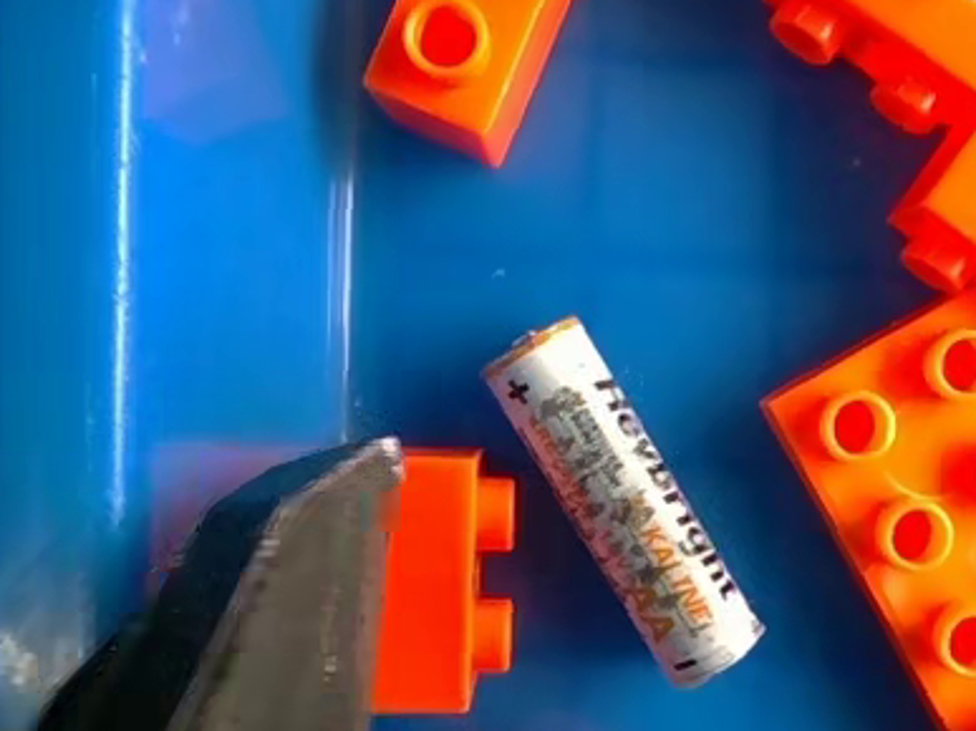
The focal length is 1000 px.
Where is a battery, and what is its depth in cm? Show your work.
Position in the image: (556, 386)
Edge pixels: (524, 337), (727, 668)
Size in the image = sqrt((727 - 524)^2 + (668 - 337)^2) = 388 px
Real size ≈ 4.8 cm
Distance = focal length * real size / size in the image = 1000 * 4.8 / 388 = 12.4 cm
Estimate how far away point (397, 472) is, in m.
0.098
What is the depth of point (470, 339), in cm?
13.2
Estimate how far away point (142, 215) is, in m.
0.078
